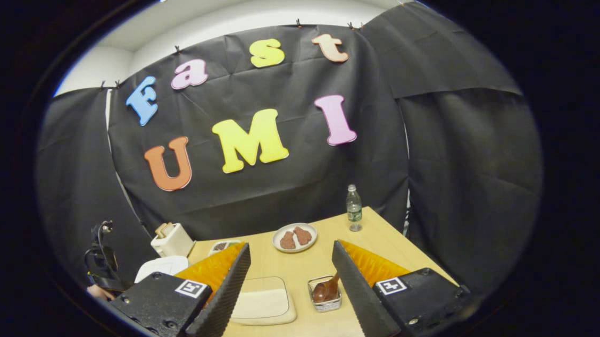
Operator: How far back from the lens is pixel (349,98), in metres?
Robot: Around 0.870 m
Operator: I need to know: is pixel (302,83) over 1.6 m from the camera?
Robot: No
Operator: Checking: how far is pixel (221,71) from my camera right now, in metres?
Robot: Around 0.742 m
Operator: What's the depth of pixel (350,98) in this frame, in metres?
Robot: Around 0.870 m
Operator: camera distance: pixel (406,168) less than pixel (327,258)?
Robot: No
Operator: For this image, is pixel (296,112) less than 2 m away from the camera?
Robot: Yes
